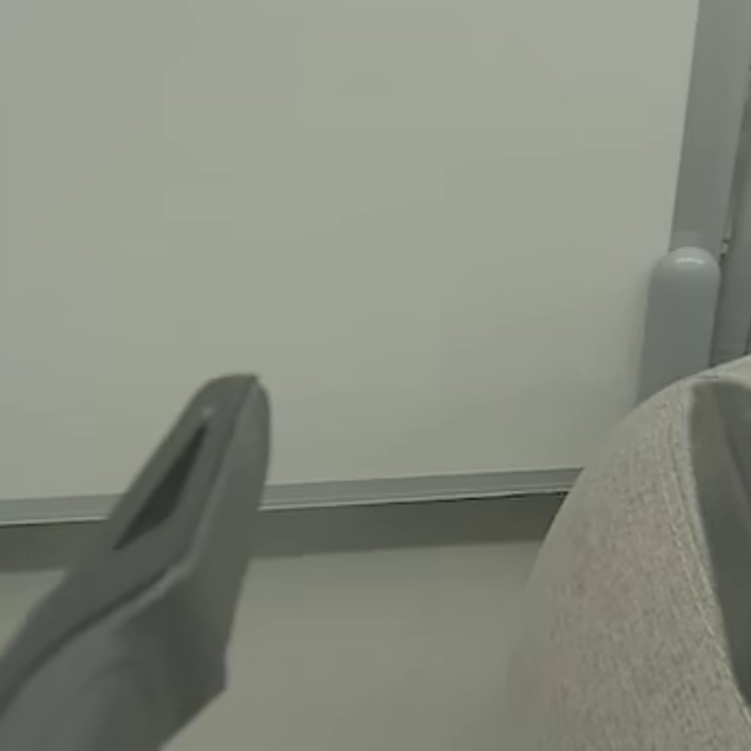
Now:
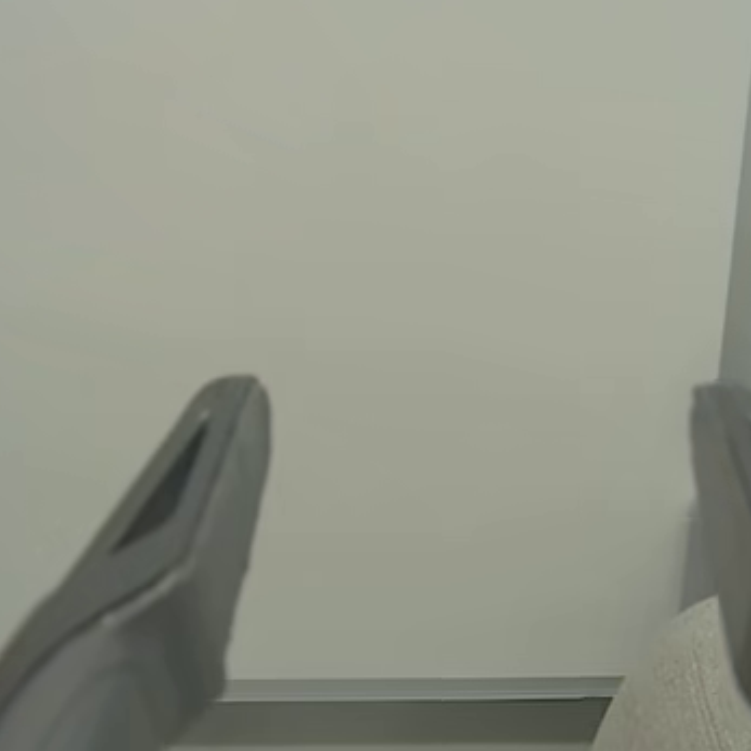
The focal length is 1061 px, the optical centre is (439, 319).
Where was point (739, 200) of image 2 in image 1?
out of view
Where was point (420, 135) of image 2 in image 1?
out of view
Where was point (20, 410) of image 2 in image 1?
out of view
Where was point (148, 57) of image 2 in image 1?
out of view
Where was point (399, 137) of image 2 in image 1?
out of view
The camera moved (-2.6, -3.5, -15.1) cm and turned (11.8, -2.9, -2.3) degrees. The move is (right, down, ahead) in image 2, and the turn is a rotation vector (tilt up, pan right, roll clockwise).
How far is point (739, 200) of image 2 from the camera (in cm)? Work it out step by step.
Match in image 1: out of view, so can't triangulate
Estimated depth ≈ 64.6 cm
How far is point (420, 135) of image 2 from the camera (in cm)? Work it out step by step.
Match in image 1: out of view, so can't triangulate
Estimated depth ≈ 62.8 cm
